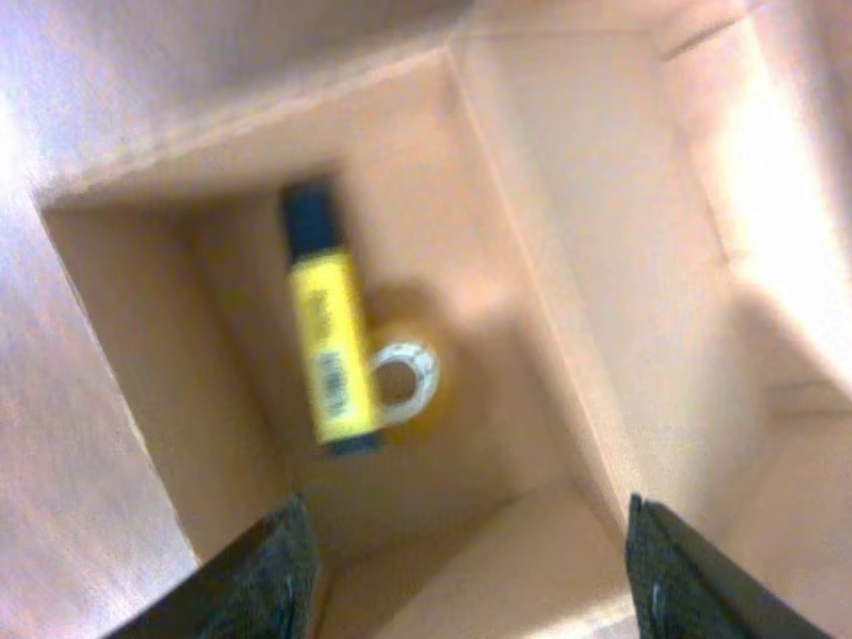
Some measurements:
Please report the left/right offset of the yellow highlighter from the gripper. Measure in cm. Digits only. Use signs: + is right.
Answer:
-6.7
how much further does the gripper need to advance to be level with the yellow highlighter
Measure in cm. Digits only.
Answer:
16.4
